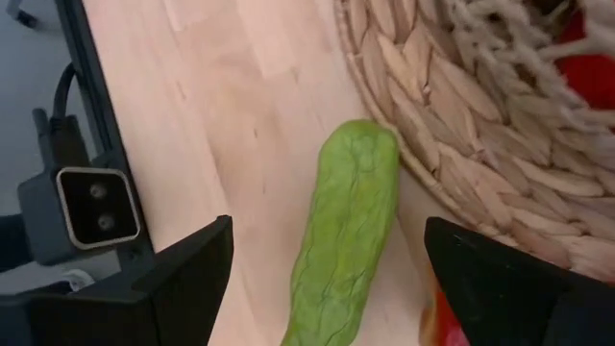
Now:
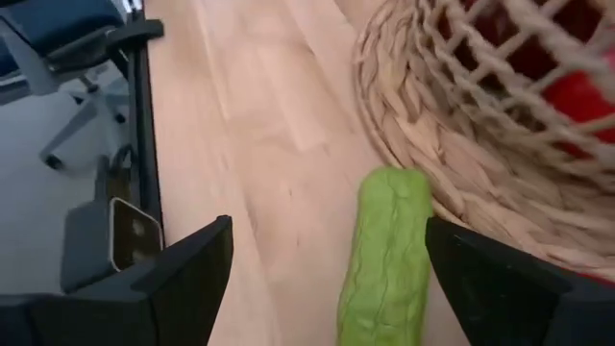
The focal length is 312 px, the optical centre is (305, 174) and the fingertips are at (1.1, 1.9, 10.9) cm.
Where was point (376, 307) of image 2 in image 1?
[325, 282]
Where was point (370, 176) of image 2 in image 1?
[334, 136]
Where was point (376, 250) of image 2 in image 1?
[330, 227]
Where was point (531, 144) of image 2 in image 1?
[527, 108]
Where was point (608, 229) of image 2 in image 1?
[586, 193]
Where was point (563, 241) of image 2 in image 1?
[534, 205]
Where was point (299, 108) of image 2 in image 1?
[263, 13]
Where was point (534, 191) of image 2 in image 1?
[521, 144]
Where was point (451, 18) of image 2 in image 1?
out of view
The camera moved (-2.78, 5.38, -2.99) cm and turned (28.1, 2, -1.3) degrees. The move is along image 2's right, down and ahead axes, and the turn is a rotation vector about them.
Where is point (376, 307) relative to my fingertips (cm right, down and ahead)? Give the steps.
Match in image 1: (325, 282)
Lens distortion: small
With the camera's turn undone = (325, 282) rotated by (-28.1, -2, 1.3) degrees = (314, 511)
Disparity in y = 511 - 307 = 204 px
Pixels from centre = 511 - 174 = 337 px
Depth = (focal length * move down - pixels from centre * move ahead) / disparity = (312 * 5.38 - 337 * (-2.99)) / 204 = (1678.56 - (-1007.63)) / 204 = 2686.19 / 204 = 13.2 cm
Right of the camera = (x - centre x) * depth / focal length = (376 - 305) * 13.2 / 312 = 3.0 cm
Down from the camera = (y - centre y) * depth / focal length = (307 - 174) * 13.2 / 312 = 5.6 cm
Offset = (right, down, depth) - fingertips = (3.0, 5.6, 13.2) - (1.1, 1.9, 10.9) = (1.9, 3.7, 2.3) cm
Between the fingers? no
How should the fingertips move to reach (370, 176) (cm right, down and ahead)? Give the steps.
Match in image 1: (334, 136)
Lens distortion: small
With the camera's turn undone = (334, 136) rotated by (-28.1, -2, 1.3) degrees = (323, 295)
Disparity in y = 295 - 176 = 119 px
Pixels from centre = 295 - 174 = 121 px
Depth = (focal length * move down - pixels from centre * move ahead) / disparity = (312 * 5.38 - 121 * (-2.99)) / 119 = (1678.56 - (-361.79)) / 119 = 2040.35 / 119 = 17.1 cm
Right of the camera = (x - centre x) * depth / focal length = (370 - 305) * 17.1 / 312 = 3.6 cm
Down from the camera = (y - centre y) * depth / focal length = (176 - 174) * 17.1 / 312 = 0.1 cm
Offset = (right, down, depth) - fingertips = (3.6, 0.1, 17.1) - (1.1, 1.9, 10.9) = (2.5, -1.8, 6.2) cm
Between the fingers? no
